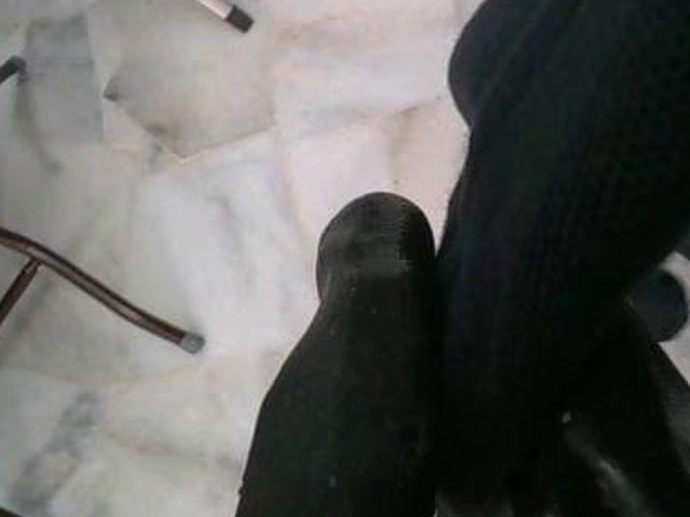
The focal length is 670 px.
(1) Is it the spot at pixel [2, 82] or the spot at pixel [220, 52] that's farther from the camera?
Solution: the spot at pixel [2, 82]
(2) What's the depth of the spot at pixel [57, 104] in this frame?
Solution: 1080 mm
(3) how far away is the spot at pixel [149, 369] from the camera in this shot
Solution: 958 mm
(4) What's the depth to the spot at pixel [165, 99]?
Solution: 963 mm
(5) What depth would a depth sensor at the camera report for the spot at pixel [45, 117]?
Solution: 1092 mm
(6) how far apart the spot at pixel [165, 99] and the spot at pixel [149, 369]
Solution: 374 mm
